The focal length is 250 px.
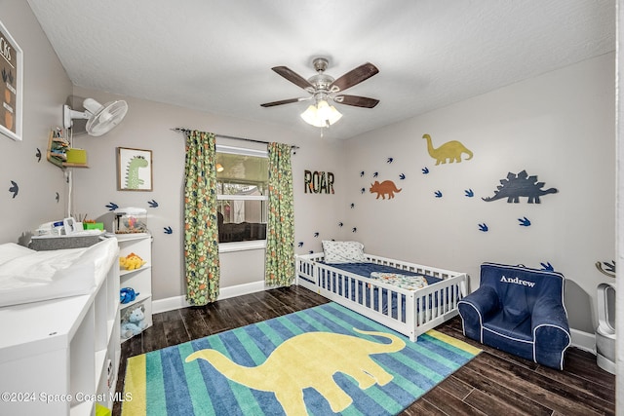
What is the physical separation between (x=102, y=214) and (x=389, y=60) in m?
3.23

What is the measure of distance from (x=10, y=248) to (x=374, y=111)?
3.40m

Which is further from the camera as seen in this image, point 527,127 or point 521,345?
point 527,127

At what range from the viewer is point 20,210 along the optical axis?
1.47 meters

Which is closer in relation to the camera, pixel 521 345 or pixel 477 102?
pixel 521 345

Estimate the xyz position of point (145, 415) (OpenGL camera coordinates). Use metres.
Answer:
(-1.00, -1.25, -1.54)

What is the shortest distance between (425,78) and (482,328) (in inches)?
93.8

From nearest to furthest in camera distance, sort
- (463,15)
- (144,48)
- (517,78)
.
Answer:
(463,15), (144,48), (517,78)

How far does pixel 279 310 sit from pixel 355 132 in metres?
2.96

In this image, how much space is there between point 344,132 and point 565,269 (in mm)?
3157

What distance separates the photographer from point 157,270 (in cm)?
302

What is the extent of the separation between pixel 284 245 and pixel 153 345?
1.94 metres

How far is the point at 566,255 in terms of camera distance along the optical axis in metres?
2.33

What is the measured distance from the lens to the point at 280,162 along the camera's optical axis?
3832 mm

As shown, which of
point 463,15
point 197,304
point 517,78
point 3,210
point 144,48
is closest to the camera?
point 3,210

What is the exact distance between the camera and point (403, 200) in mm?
3672

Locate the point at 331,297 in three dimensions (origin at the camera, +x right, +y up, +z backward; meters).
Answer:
(0.25, -1.16, -3.30)

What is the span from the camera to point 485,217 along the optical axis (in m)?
2.83

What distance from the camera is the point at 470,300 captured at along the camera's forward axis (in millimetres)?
2352

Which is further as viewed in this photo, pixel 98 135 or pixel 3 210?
pixel 98 135

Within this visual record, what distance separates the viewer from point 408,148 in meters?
3.59

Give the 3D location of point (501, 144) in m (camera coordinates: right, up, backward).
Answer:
(2.01, 0.67, -2.70)

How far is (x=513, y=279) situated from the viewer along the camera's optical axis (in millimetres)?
2467
